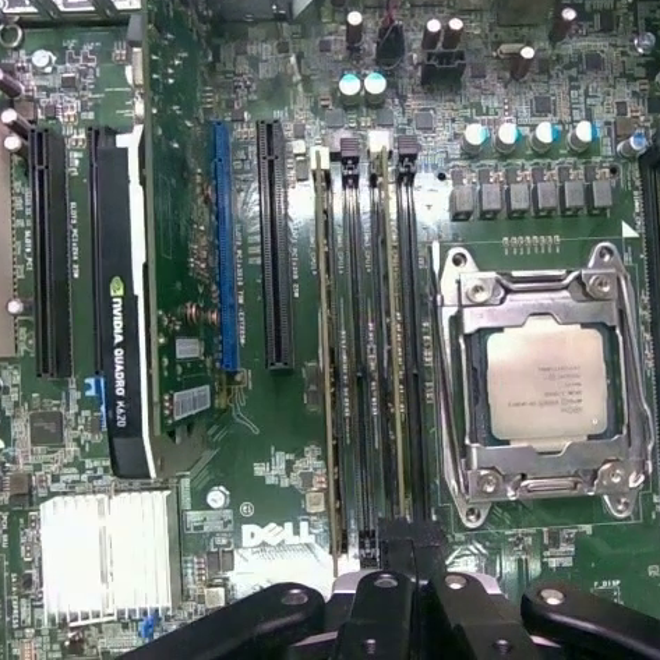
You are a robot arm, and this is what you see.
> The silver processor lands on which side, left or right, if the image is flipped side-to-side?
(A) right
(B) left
B
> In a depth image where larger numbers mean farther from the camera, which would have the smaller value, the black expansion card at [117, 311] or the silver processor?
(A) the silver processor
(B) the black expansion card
B
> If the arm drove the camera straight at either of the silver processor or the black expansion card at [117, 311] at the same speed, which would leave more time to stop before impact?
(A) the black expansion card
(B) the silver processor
B
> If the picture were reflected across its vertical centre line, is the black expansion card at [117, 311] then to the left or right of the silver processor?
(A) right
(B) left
A
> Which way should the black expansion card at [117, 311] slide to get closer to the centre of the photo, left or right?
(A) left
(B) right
B
